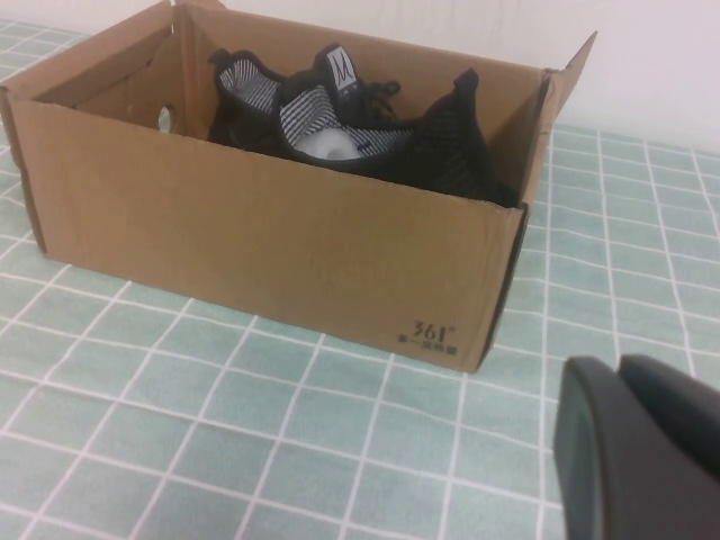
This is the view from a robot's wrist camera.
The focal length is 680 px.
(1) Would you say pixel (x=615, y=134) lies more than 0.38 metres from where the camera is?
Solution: Yes.
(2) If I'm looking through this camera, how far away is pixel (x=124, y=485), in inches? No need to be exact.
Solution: Close to 13 inches.
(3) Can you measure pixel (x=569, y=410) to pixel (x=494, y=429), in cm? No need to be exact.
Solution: Around 28 centimetres, point to point.
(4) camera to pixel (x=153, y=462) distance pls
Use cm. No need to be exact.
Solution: Somewhere near 34 centimetres.
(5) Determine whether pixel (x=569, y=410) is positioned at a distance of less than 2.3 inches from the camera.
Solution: No.
